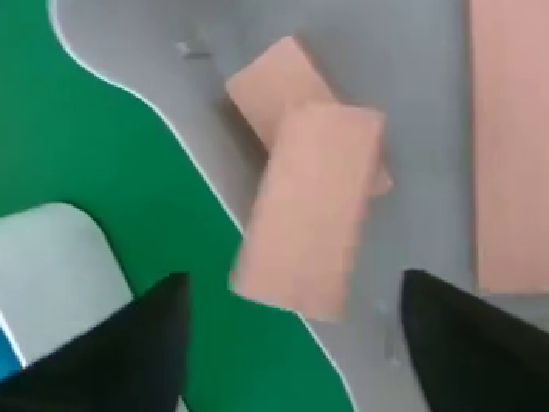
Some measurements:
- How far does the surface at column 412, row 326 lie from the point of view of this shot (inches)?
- about 4.0 inches
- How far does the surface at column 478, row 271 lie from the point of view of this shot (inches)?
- about 7.0 inches
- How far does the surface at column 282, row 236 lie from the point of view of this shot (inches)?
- about 5.7 inches
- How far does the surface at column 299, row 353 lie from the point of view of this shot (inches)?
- about 9.1 inches
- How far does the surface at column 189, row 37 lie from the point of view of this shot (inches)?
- about 7.6 inches
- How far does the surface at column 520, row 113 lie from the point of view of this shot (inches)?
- about 6.3 inches
